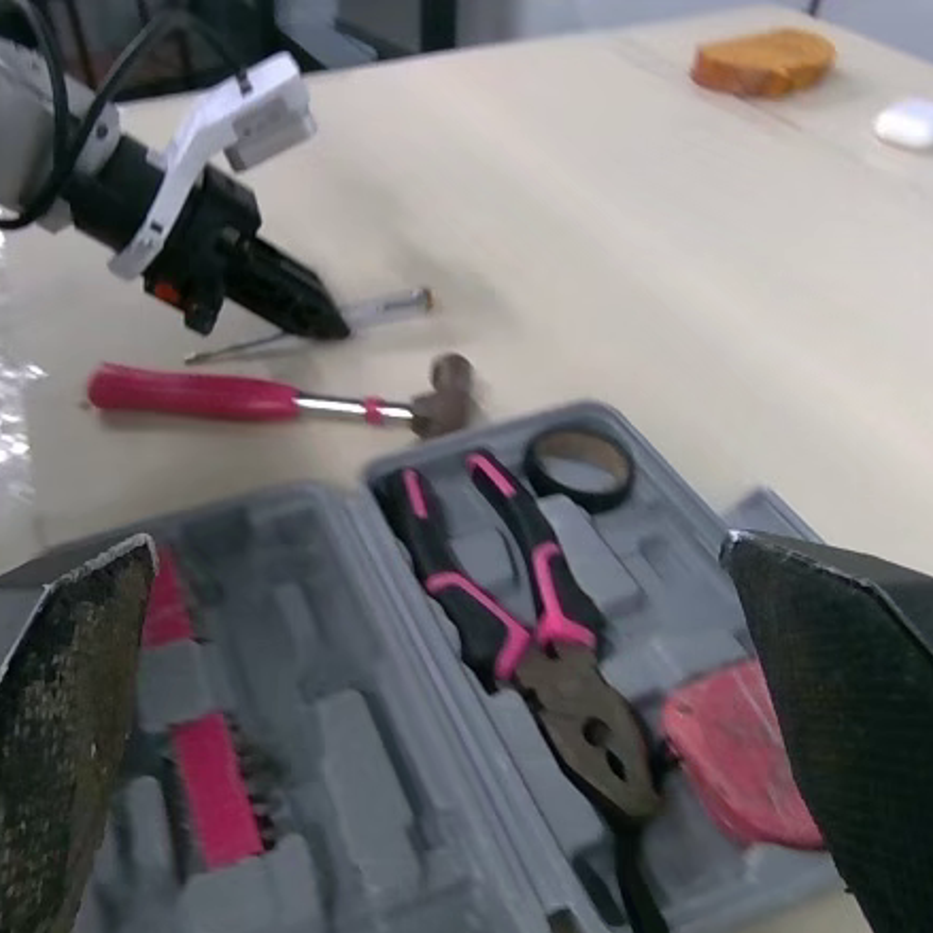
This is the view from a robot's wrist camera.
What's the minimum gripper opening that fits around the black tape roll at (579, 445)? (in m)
0.041m
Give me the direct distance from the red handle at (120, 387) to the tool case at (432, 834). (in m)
0.249m
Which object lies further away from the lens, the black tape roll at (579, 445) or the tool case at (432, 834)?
the black tape roll
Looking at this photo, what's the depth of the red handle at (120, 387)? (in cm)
38.7cm
